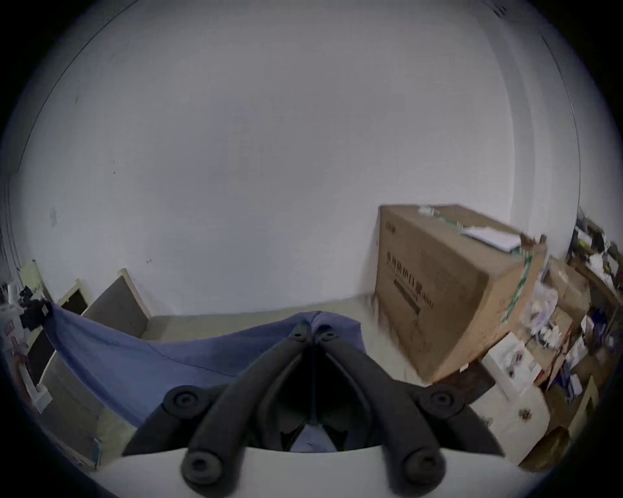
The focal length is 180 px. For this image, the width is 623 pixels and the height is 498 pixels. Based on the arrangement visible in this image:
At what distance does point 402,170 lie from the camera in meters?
0.751

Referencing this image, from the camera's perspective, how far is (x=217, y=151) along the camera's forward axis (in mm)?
627

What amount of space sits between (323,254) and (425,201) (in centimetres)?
61.3

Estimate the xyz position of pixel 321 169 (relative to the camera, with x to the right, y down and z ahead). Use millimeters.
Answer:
(40, -332, 718)

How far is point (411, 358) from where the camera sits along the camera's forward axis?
1.947 ft

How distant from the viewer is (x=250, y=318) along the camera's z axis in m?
0.909

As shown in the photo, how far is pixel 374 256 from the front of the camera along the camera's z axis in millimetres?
930

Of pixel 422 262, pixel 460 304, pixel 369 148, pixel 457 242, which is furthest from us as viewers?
pixel 369 148

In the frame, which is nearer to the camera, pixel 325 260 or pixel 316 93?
pixel 316 93

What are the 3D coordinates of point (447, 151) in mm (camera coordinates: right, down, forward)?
(729, -520, 714)

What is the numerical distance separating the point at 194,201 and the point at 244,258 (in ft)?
1.153

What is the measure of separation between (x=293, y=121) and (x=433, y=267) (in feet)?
2.405

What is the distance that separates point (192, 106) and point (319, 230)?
2.663ft

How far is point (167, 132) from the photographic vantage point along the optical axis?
0.538 metres

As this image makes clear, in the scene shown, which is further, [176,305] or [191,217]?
[176,305]

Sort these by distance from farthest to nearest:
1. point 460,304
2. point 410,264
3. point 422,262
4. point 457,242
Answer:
point 410,264 → point 422,262 → point 457,242 → point 460,304

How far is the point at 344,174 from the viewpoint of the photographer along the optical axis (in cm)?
73.8

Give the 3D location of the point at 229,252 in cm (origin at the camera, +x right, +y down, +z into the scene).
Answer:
(-38.8, 1.6, 81.6)

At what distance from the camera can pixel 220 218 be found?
2.450ft

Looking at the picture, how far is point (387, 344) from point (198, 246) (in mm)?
974

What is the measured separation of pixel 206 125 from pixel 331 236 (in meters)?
0.749

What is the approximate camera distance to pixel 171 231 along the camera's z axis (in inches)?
28.75

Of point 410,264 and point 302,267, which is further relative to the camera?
point 302,267
